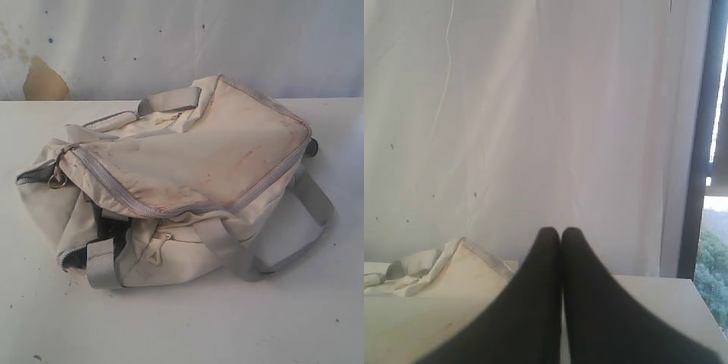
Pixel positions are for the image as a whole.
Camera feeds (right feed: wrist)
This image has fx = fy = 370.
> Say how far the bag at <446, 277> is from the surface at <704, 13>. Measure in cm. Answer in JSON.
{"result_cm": 69.5}
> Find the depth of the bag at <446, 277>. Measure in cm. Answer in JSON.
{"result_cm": 67.8}
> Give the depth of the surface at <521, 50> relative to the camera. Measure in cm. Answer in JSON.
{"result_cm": 75.0}
